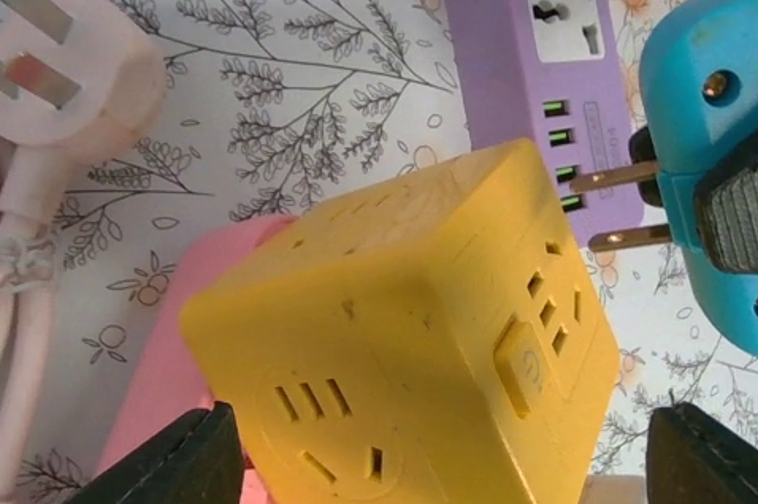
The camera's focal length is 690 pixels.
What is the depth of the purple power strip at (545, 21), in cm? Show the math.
Real span ~ 5.6 cm
Edge pixels: (453, 39), (608, 10)
Span in the image = sqrt((608 - 453)**2 + (39 - 10)**2) = 158 px
Depth = focal length * real span / span in the image = 690 * 5.6 / 158 = 24.5 cm
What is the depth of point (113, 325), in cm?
16.8
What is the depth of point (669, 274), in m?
0.301
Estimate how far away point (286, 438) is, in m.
0.131
